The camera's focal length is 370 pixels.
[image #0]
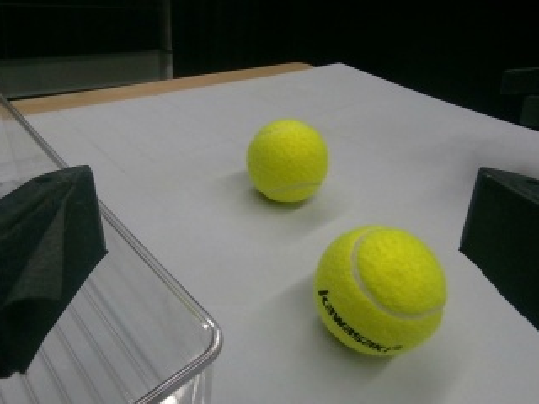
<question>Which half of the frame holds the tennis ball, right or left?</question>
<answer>right</answer>
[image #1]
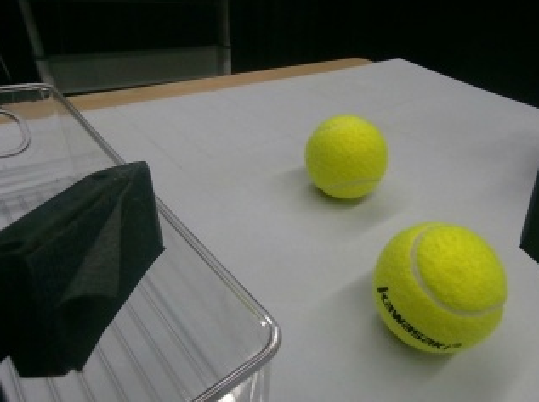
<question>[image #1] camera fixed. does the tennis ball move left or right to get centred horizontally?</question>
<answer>left</answer>
